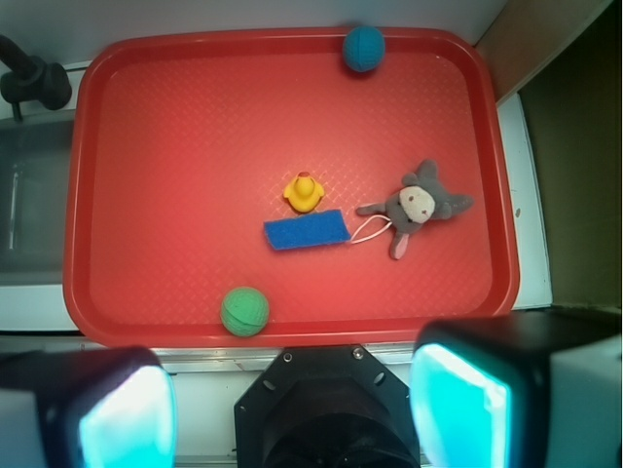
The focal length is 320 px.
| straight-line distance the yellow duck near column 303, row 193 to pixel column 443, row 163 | 0.15 meters |
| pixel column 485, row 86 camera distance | 0.31 meters |
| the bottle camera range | not in view |
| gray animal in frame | yep |
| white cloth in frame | nope |
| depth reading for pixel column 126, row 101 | 0.32 meters |
